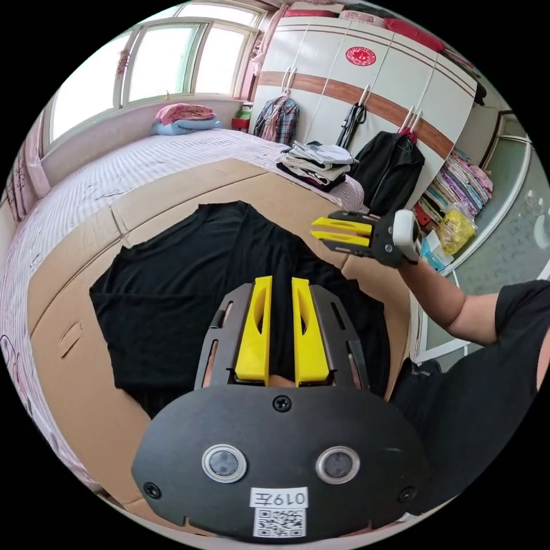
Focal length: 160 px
The spot at x=271, y=211 is at a depth of 0.536m.
The spot at x=270, y=252 sits 0.418m from the camera.
The distance from the spot at x=270, y=252 to the spot at x=207, y=275 is 0.169m.
In this image, the depth of the spot at x=362, y=184 is roughly 1.531m.
Along the camera's viewing axis, the spot at x=285, y=181 is 0.712m out.
In this photo, of the spot at x=304, y=180 and the spot at x=207, y=275, the one closer to the camera is the spot at x=207, y=275.
Measured from the camera, the spot at x=369, y=373 is 0.294m away.
